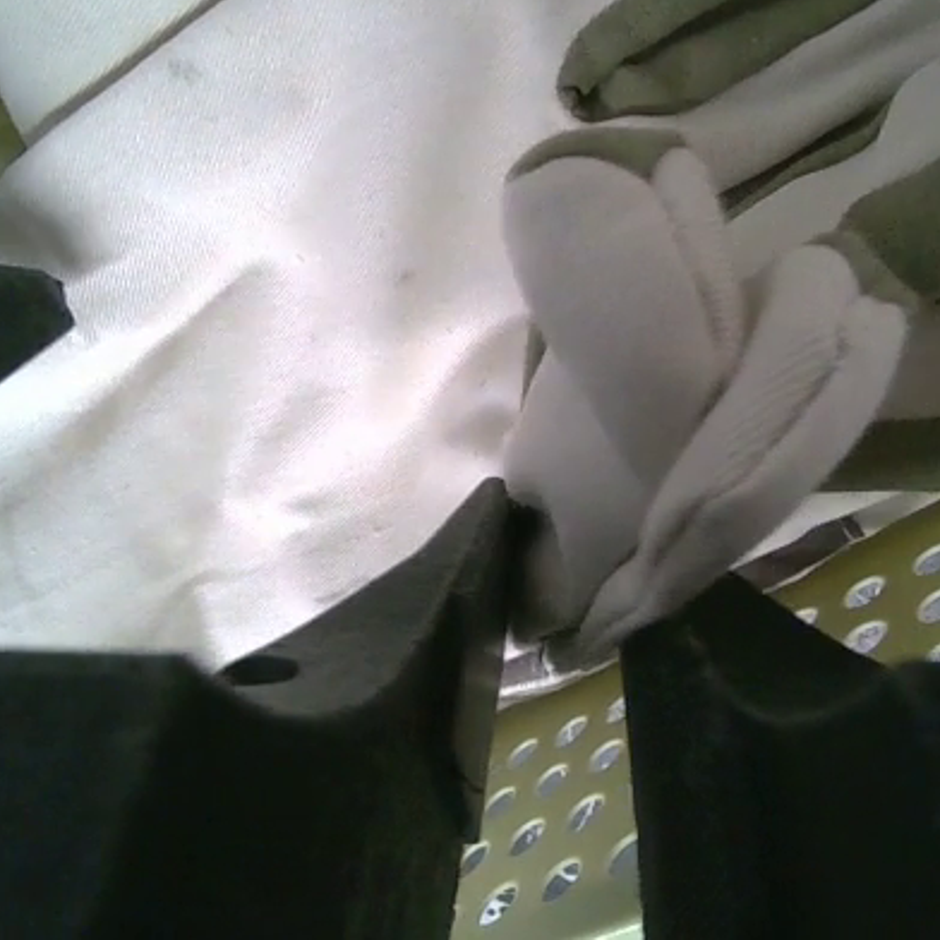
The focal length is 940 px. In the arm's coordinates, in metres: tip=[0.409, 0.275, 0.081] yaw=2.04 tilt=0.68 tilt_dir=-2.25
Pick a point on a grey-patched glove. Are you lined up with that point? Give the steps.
Grey-patched glove: pixel (293, 269)
Spot straight below the gripper: (566, 498)
Offset right in the image ≈ -0.053 m
Offset up in the image ≈ 0.032 m
Image right, in the arm's axes = (cos(yaw), sin(yaw)) = (cos(2.04), sin(2.04)) = (-0.452, 0.892)
Image up, in the arm's axes = (-sin(yaw), cos(yaw)) = (-0.892, -0.452)
Move = offset right × image right + offset up × image up = -0.053 × (-0.452, 0.892) + 0.032 × (-0.892, -0.452) = (-0.005, -0.062) m
Target = tip + move = (0.409, 0.275) + (-0.005, -0.062) = (0.404, 0.213) m
Length of the move = √((-0.005)² + (-0.062)²) = 0.062 m
Lined up (within 0.02 m)? 0.062 ≥ 0.02, so no
